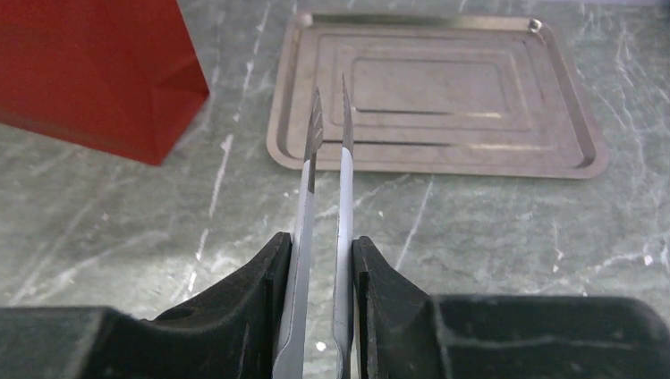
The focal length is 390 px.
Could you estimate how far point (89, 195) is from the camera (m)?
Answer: Around 0.382 m
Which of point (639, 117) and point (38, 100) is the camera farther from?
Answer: Point (639, 117)
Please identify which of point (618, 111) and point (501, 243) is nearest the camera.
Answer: Point (501, 243)
